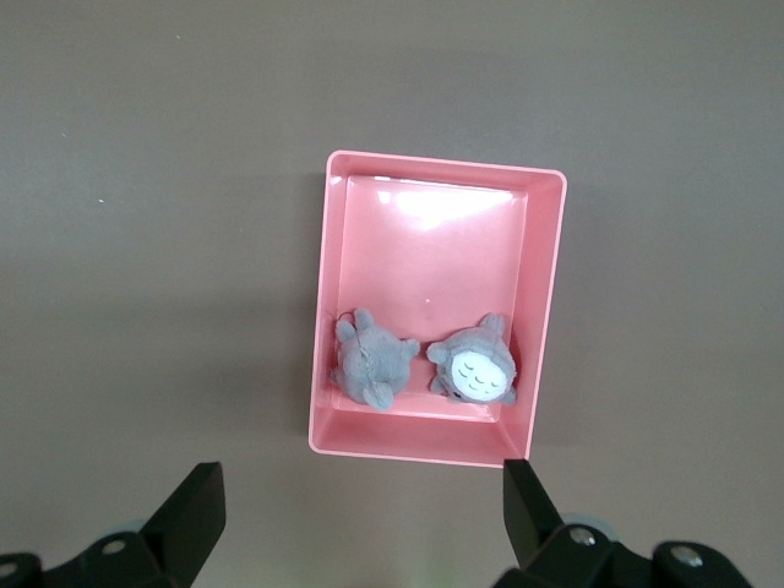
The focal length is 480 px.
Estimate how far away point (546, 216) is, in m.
0.50
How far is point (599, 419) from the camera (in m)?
0.61
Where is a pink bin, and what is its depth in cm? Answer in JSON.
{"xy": [436, 244], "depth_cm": 57.6}
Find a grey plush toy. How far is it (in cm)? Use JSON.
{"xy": [371, 373], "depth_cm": 52.9}
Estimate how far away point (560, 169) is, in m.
0.56
